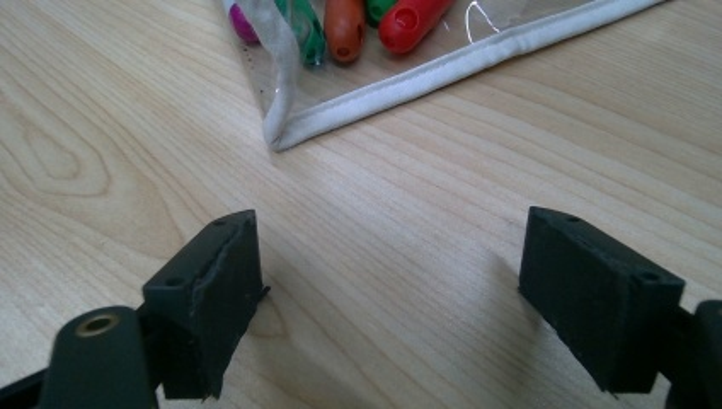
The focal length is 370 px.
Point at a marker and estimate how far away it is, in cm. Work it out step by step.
Position in the image: (344, 16)
Edges: (324, 31), (363, 31)
Size in the image = 363 - 324 = 39 px
Real size ~ 1.5 cm
Distance = focal length * real size / size in the image = 370 * 1.5 / 39 = 14.2 cm
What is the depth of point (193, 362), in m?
0.061
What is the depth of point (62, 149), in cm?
12.7
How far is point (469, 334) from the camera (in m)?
0.100
